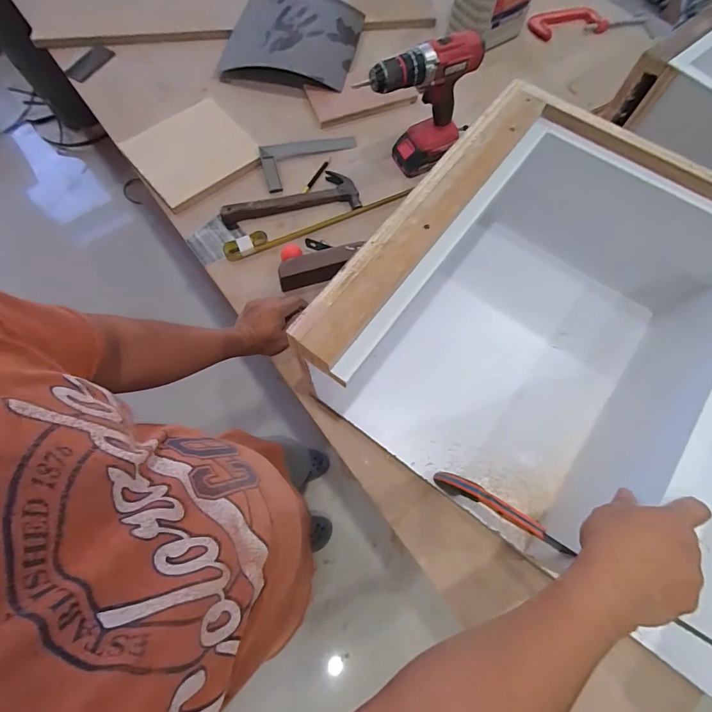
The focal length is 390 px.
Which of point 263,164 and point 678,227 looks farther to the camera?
point 263,164

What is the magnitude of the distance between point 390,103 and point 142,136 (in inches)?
20.80

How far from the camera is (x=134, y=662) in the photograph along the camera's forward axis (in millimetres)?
204

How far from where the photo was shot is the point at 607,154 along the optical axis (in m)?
0.517

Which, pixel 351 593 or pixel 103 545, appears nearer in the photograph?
pixel 103 545

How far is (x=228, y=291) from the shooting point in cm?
70.0

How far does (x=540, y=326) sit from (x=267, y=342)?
45.2cm

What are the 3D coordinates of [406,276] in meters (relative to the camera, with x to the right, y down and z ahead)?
(0.056, -0.089, 0.431)

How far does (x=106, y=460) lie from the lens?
0.850ft

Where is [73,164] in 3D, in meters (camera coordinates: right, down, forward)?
(-1.616, -1.093, 2.213)

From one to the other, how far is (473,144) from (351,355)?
0.320 metres

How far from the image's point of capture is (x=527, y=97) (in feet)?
1.700

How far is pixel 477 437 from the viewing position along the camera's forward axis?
59.2 cm

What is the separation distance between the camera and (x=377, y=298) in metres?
0.420

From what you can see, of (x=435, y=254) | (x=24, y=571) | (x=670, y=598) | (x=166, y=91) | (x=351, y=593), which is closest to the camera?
(x=24, y=571)

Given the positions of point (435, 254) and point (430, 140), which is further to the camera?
point (430, 140)

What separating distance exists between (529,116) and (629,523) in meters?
0.493

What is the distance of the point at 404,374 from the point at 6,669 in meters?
0.529

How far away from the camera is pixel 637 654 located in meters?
0.508

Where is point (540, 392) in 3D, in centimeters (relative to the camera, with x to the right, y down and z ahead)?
(29.6, 5.9, 62.3)

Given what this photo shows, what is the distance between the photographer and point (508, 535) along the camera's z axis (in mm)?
541

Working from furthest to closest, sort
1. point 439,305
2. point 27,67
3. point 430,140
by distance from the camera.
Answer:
point 27,67, point 430,140, point 439,305

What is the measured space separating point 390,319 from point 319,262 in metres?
0.275
